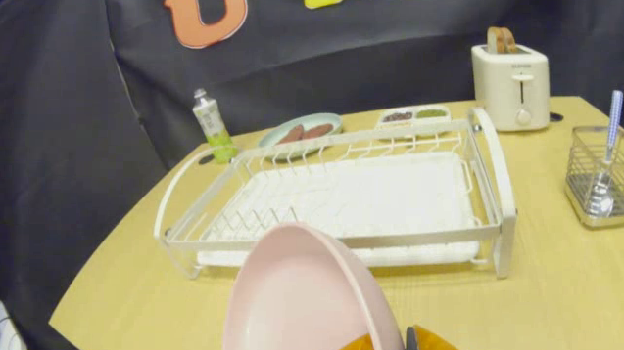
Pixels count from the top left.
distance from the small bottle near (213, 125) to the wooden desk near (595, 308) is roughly 790 mm
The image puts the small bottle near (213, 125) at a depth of 723 mm.
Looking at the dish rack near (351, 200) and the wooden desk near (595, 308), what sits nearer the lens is the wooden desk.
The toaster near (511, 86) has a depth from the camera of 469 mm.
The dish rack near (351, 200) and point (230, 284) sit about 218 mm from each other.
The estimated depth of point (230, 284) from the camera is 382 mm.
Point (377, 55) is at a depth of 809 mm.
